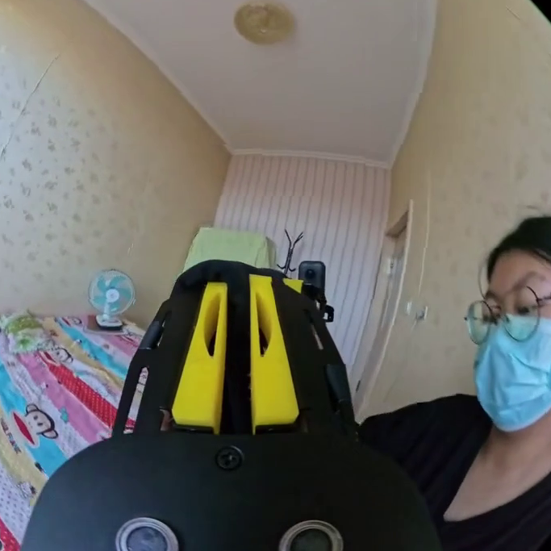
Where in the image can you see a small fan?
[111,296]

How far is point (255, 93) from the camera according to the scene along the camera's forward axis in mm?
1705

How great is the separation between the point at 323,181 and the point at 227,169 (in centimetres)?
122.7

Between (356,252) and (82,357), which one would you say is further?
(356,252)

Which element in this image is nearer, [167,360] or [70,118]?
[167,360]

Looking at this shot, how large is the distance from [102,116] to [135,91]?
1.297 feet

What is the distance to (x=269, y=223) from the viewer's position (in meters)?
2.611

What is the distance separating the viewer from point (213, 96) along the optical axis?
1.753 m

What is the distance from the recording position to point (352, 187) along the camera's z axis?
2495 mm

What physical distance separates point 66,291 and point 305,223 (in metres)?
2.384

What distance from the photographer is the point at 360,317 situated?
7.945 feet

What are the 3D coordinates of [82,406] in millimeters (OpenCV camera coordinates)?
(-749, 527, 596)

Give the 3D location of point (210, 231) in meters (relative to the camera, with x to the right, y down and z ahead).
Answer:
(-0.723, -0.499, 2.488)

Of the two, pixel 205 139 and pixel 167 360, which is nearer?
pixel 167 360

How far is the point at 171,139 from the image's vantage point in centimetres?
176.2

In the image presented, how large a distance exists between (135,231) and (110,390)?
4.527ft

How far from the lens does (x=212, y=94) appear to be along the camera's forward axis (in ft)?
5.656

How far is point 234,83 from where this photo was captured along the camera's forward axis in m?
1.589
